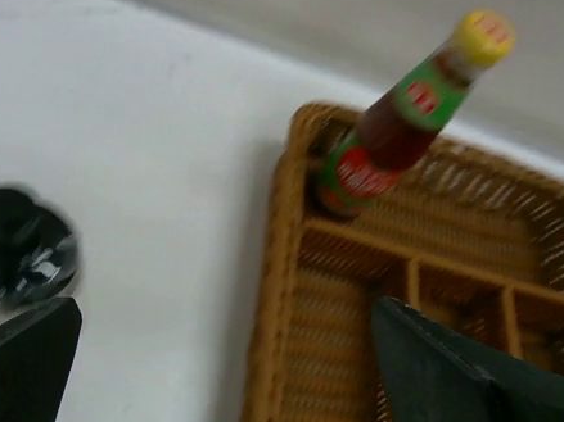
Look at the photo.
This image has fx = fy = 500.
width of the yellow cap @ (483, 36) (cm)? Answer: Something like 3.1 cm.
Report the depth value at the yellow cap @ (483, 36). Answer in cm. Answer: Close to 27.3 cm.
